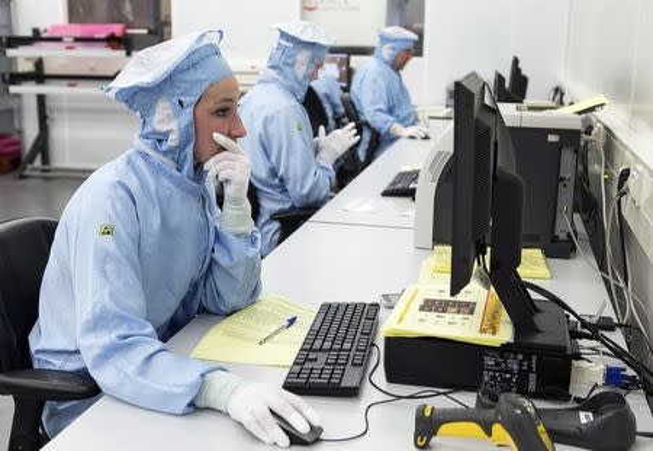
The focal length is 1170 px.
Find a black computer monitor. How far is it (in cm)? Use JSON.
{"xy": [494, 212], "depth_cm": 211.1}
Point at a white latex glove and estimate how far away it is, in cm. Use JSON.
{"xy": [232, 184], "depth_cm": 244.2}
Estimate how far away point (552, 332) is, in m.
2.14
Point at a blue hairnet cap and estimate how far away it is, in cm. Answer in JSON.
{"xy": [170, 92], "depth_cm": 231.6}
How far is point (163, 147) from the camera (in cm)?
235.5
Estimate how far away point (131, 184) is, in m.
2.30
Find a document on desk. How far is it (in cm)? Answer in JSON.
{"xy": [450, 315], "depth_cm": 219.3}
